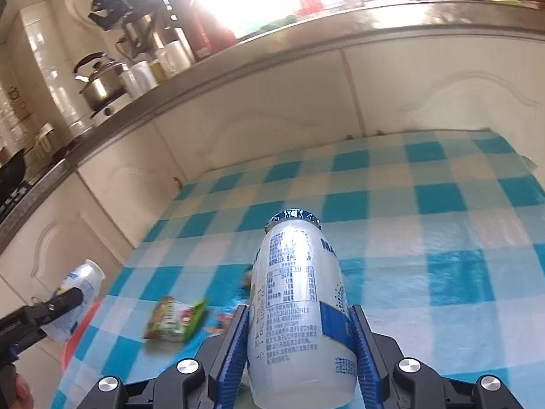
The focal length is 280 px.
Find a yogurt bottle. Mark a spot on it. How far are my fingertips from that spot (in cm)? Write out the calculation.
Where the fingertips would meet: at (305, 320), depth ≈ 12.9 cm
Yogurt bottle: at (302, 359), depth ≈ 8.4 cm
Ahead = object depth - fingertip depth = 8.4 - 12.9 = -4.5 cm
Right of the fingertips ≈ -0.1 cm
Down from the fingertips ≈ 0.0 cm
Distance = sqrt(ahead^2 + right^2 + down^2) = sqrt((-4.5)^2 + (-0.1)^2 + 0.0^2) = 4.5 cm
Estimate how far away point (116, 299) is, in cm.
32.8
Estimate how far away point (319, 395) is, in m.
0.09
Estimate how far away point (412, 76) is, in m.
0.35
